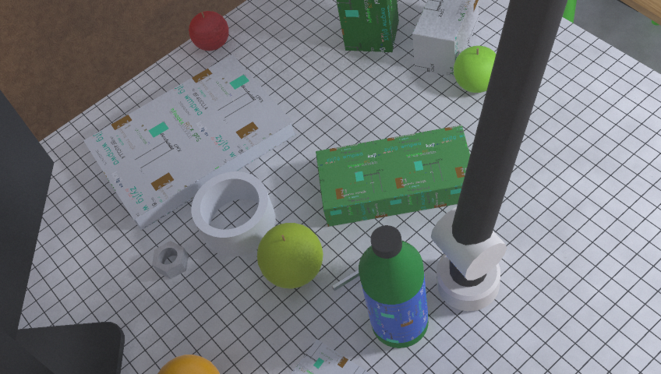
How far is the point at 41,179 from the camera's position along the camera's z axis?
94.8 cm

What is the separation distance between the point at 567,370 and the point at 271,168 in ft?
1.506

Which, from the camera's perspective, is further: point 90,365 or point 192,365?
point 90,365

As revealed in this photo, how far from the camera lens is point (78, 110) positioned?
5.072ft

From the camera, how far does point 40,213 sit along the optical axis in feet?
3.076

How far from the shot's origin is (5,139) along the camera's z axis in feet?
2.860

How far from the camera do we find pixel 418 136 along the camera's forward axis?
100.6 centimetres

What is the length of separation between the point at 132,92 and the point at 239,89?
184mm

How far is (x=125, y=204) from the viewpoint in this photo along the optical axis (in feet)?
3.376

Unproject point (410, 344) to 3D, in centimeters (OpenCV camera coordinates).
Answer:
(9.1, 18.0, 88.9)

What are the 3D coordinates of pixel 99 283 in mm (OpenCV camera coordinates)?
(-296, 123, 1000)

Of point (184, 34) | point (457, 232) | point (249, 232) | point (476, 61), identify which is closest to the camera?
point (457, 232)

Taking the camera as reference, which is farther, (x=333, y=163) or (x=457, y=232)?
(x=333, y=163)

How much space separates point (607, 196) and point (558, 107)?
15.1 cm

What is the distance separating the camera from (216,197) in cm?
102.0

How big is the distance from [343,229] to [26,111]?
779mm

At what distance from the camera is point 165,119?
3.620ft
